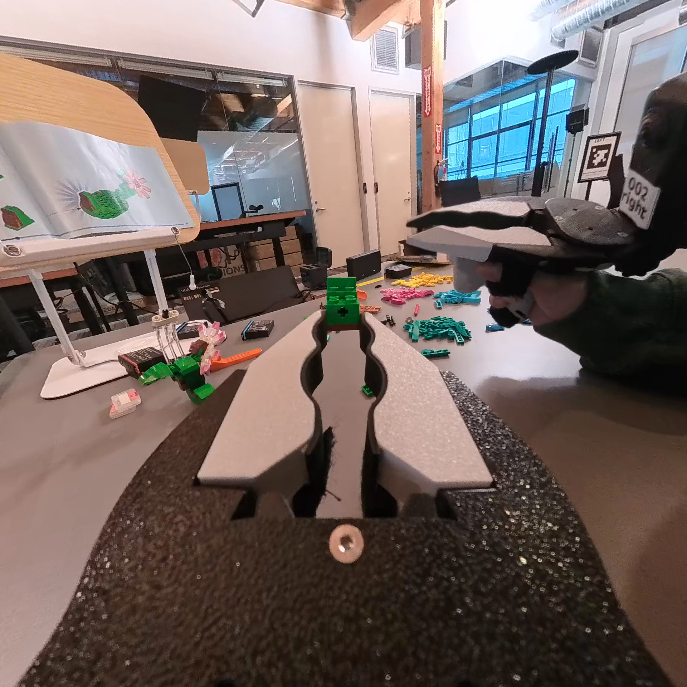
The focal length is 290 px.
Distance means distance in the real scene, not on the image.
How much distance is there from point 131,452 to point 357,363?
228 mm

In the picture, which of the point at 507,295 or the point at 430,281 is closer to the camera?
the point at 507,295

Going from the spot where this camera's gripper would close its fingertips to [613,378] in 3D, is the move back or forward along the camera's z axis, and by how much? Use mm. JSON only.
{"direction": "forward", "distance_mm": 111}

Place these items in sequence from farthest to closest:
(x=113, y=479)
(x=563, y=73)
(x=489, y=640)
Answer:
(x=563, y=73)
(x=113, y=479)
(x=489, y=640)

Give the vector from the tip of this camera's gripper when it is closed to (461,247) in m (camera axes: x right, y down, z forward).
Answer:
(0.089, -0.058, 0.067)

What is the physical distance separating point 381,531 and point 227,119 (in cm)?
448.2

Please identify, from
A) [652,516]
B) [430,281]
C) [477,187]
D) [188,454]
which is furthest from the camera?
[477,187]

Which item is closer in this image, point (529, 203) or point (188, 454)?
point (188, 454)

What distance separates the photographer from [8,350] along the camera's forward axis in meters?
1.66

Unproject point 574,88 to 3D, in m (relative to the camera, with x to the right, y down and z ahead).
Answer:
(3.987, -4.388, 4.967)

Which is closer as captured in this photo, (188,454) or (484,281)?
(188,454)

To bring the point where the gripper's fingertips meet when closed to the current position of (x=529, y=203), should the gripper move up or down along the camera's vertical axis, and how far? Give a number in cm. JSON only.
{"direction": "up", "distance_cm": 10.5}

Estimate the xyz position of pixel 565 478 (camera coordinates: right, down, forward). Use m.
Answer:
(0.137, 0.083, 0.177)

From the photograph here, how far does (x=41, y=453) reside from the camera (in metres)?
0.26

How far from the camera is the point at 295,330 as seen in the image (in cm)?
11.6

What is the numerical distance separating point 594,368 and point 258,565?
1.083 ft

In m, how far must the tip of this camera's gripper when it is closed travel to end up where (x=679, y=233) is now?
0.24

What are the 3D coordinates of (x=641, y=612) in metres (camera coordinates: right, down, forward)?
(0.123, 0.111, 0.119)

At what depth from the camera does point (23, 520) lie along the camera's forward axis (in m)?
0.19

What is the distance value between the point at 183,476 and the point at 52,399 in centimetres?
42.2

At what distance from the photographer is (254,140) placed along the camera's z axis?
11.814 ft

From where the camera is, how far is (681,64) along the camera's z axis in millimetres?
4074

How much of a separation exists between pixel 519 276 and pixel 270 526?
0.24m

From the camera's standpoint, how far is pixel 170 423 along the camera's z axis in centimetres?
27.4

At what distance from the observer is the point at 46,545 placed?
6.91 inches

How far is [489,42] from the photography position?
3.83 m

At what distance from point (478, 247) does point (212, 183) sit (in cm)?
416.0
